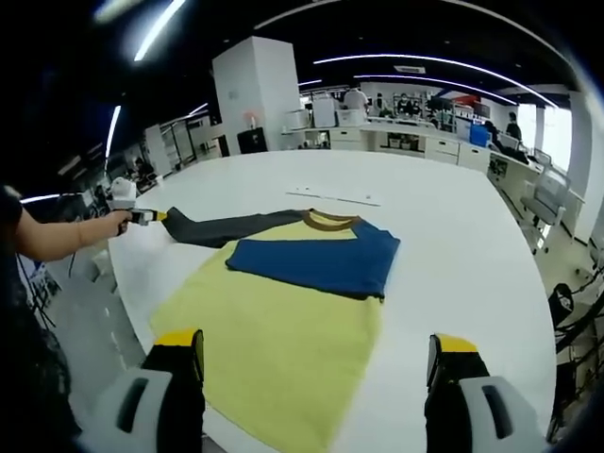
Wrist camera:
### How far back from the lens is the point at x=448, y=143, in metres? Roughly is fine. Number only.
1.60

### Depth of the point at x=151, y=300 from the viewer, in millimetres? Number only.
304

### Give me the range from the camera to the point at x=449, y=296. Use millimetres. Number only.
249

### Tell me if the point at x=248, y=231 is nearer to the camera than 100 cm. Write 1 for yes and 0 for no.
1

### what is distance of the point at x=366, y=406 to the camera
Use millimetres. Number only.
155

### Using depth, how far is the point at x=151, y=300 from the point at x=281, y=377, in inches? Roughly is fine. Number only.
13

